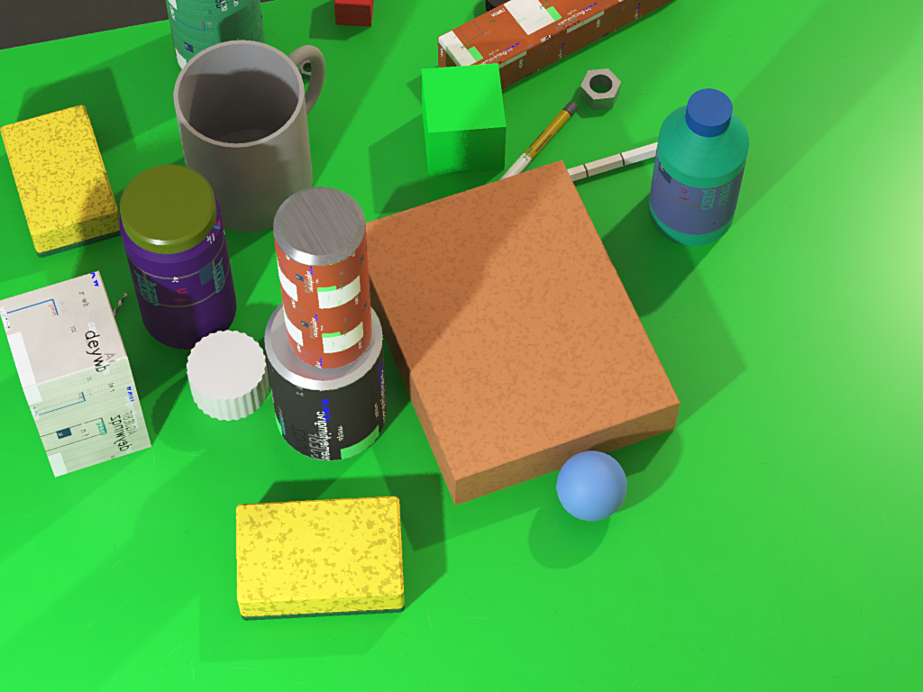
> What's the camera depth reading for the can at 324,277, in metres? Number only.
1.26
> What is the depth value of point 576,405, in metres? Number only.
1.43
> From where this photo was taken, how far away is the pen at 542,140, in metres? Number only.
1.57
> Checking: how far is the box at 75,373 from my camera right now, in metres? Number only.
1.35
> How far does the camera sit from point 668,205, in metres? Number only.
1.51
> Let me know the depth of point 471,260. Report lengths in metres. Number only.
1.49
> Please give distance of the box at 75,373 from the pen at 542,140. Report lengths in metres. Number only.
0.40
